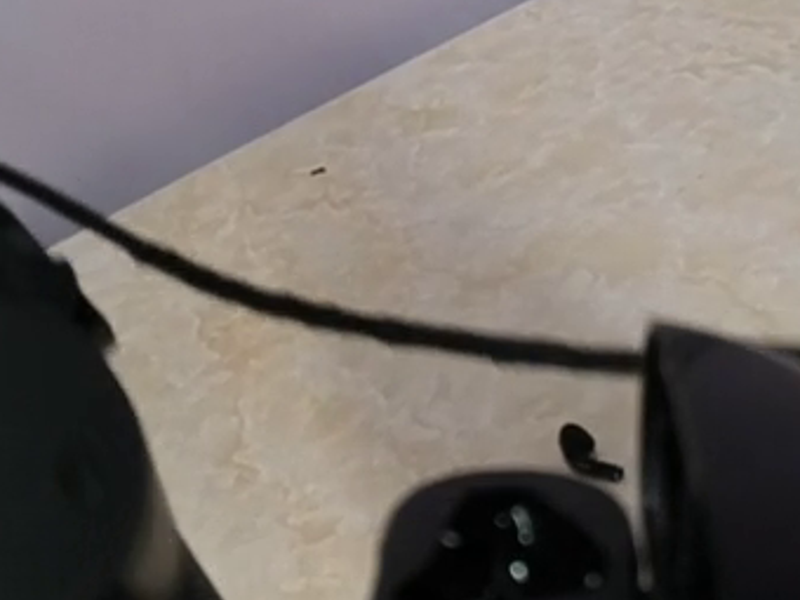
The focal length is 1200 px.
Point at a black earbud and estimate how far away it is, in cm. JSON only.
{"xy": [587, 452], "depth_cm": 49.2}
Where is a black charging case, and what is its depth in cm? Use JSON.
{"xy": [528, 589], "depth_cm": 9.2}
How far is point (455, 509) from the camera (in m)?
0.095
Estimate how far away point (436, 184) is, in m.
0.713
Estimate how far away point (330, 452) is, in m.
0.551
